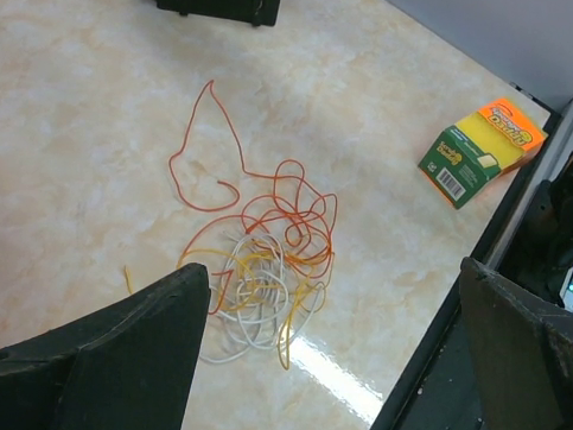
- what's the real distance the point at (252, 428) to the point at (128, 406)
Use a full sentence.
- The straight-line distance between the point at (252, 428) and the point at (128, 406) is 11.8 inches.
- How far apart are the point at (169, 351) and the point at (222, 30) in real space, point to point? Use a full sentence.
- The Euclidean distance from the point at (169, 351) to the point at (222, 30) measures 21.3 inches.
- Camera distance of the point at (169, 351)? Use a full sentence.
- From the look of it, the point at (169, 351) is 4.6 inches from the camera.
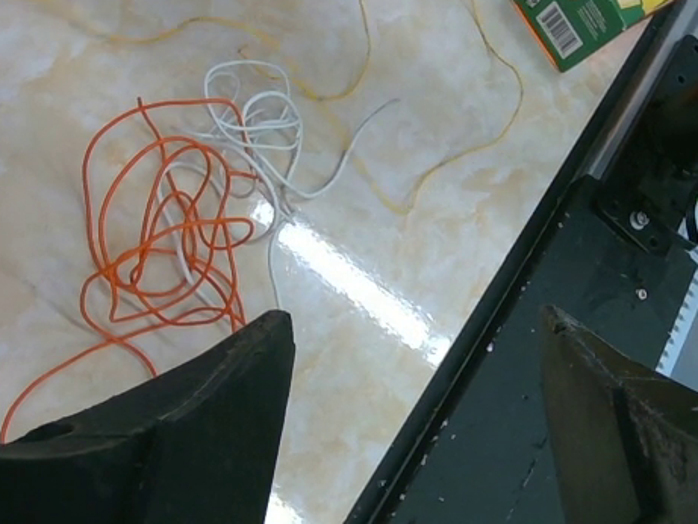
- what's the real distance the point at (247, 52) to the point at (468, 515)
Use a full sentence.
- The straight-line distance between the point at (247, 52) and the point at (468, 515) is 11.5 inches.
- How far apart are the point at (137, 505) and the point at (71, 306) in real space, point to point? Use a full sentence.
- The Euclidean distance from the point at (137, 505) to the point at (71, 306) measures 9.7 inches.
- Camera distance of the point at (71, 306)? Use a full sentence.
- From the look of it, the point at (71, 306) is 11.5 inches from the camera.
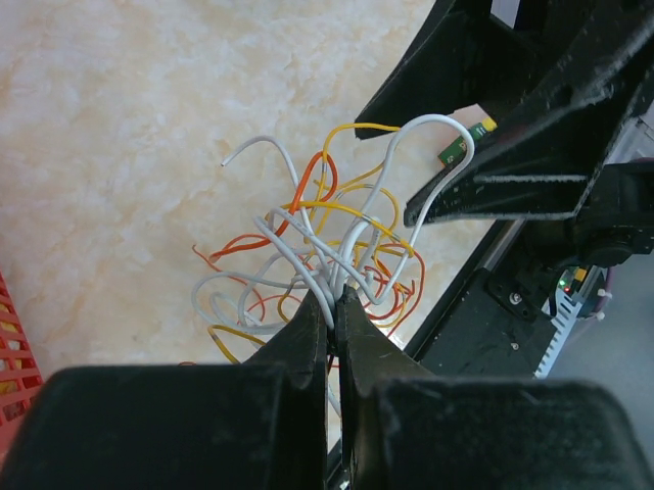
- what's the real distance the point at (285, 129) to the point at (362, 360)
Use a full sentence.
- The straight-line distance between the point at (285, 129) and the point at (362, 360) is 15.4 inches.
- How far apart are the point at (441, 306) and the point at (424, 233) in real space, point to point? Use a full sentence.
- The Euclidean distance from the point at (441, 306) to the point at (424, 233) measures 3.3 inches.
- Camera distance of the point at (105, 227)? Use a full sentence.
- From the look of it, the point at (105, 227) is 14.1 inches from the camera.
